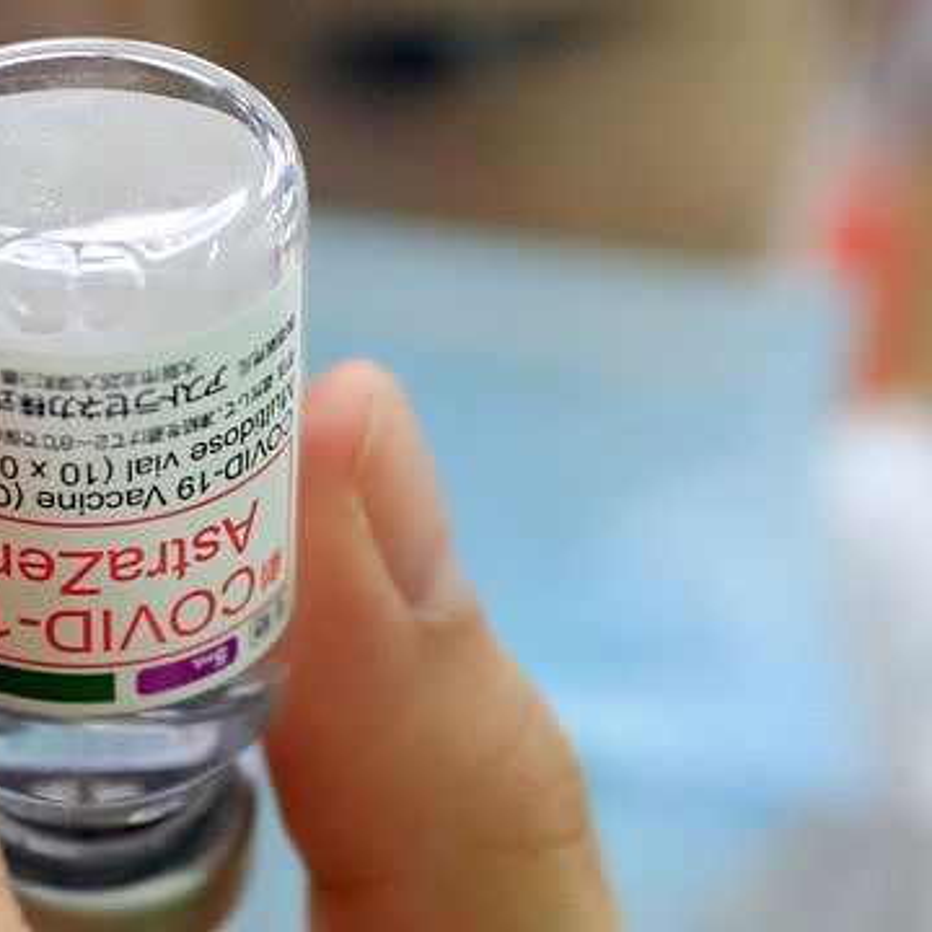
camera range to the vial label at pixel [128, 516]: 0.18 meters.
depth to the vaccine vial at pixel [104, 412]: 0.17 meters.
